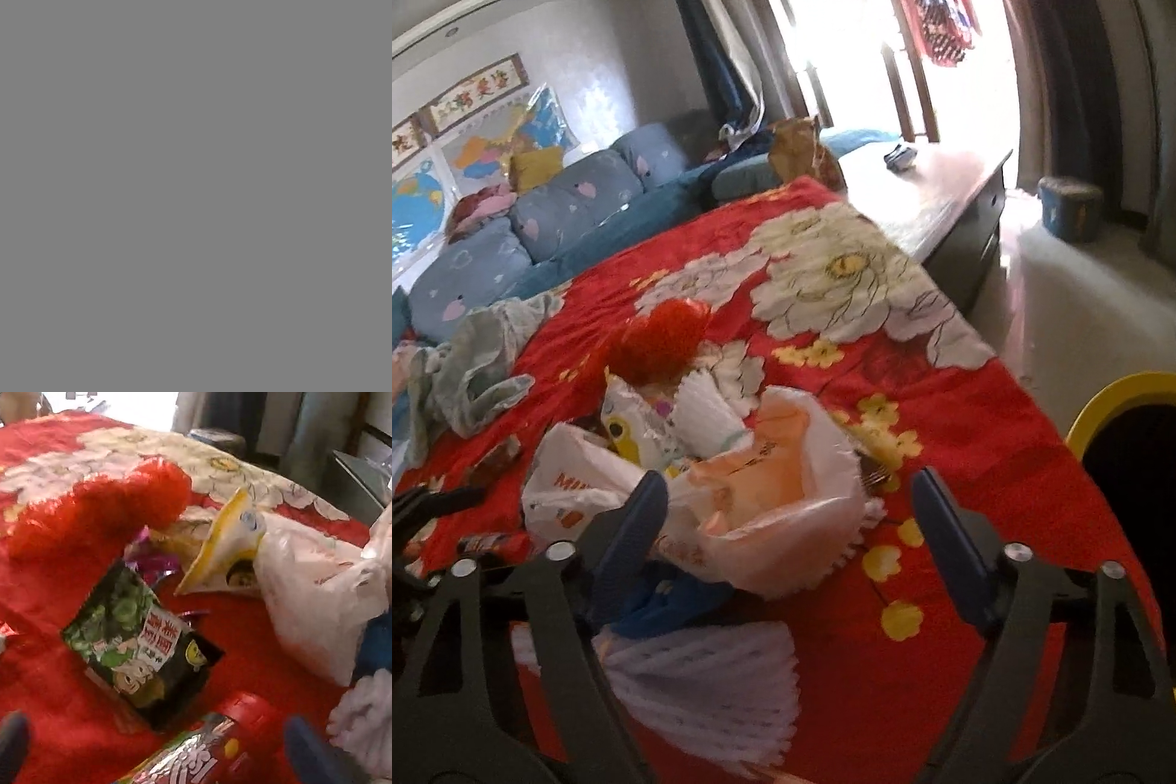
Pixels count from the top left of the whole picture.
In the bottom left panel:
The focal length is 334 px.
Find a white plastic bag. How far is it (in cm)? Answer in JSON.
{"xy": [318, 591], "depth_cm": 14.1}
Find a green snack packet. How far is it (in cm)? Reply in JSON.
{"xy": [144, 644], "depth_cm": 14.9}
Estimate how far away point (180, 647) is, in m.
0.14
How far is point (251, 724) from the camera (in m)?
0.12
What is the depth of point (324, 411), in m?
1.42
